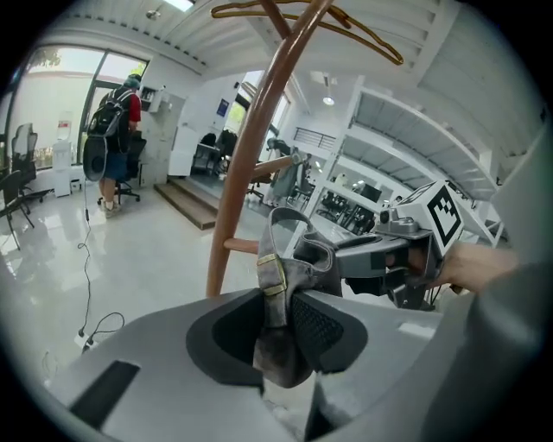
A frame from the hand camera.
**Question:** Which is further off, the cap seen at (273, 285) or the point at (238, 173)?
**Answer:** The point at (238, 173)

**Question:** The point at (178, 287) is how far from the camera? In inches, please.
**Answer:** 31.5 inches

**Question:** Between the point at (193, 312) and the point at (359, 126), which is at greater depth?
**Answer:** The point at (359, 126)

**Question:** Which is more close to camera, the point at (225, 125) or the point at (237, 306)?
**Answer:** The point at (237, 306)

